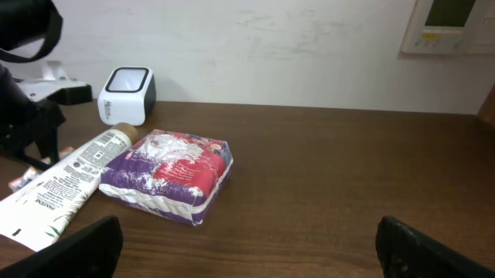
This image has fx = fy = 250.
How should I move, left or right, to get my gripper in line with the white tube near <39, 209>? Left
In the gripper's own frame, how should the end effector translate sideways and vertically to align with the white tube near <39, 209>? 22.4 centimetres left; 11.1 centimetres down
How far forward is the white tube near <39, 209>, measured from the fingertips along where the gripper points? 13.9 centimetres
